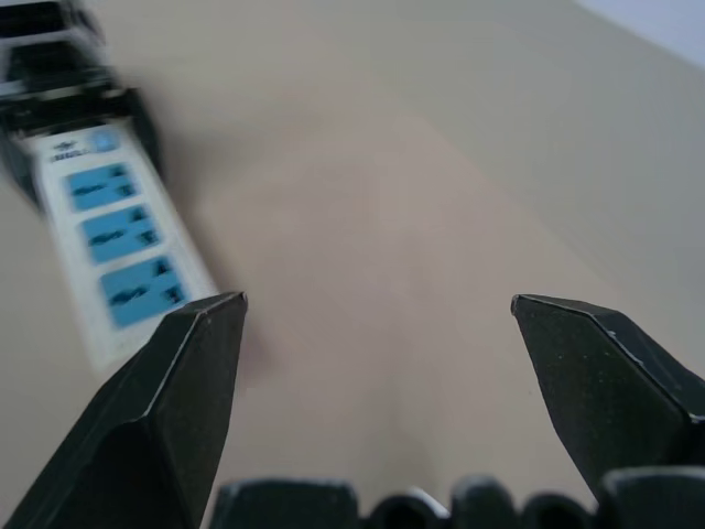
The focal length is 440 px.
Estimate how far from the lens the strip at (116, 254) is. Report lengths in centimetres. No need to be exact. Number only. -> 23
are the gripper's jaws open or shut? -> they're open, with a wide gap between them.
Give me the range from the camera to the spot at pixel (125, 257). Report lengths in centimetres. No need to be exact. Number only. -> 23
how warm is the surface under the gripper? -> can't tell from a photo
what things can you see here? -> gripper jaws, a white strip with blue rectangles, a beige surface
